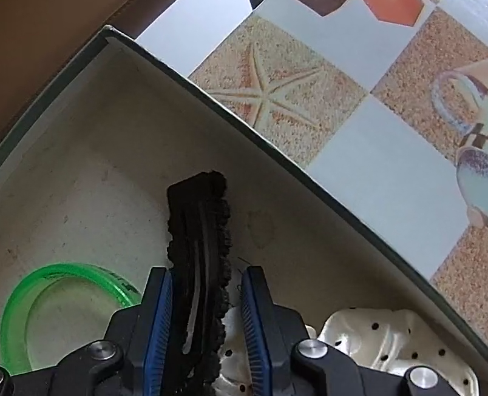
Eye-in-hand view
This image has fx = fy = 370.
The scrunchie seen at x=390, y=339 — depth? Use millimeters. 112
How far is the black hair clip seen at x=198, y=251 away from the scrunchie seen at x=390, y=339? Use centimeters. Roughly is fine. 7
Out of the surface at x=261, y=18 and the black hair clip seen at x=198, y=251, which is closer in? black hair clip seen at x=198, y=251
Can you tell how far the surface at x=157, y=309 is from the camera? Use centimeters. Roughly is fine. 10
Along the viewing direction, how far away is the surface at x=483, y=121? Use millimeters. 137
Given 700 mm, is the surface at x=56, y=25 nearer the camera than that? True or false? True.
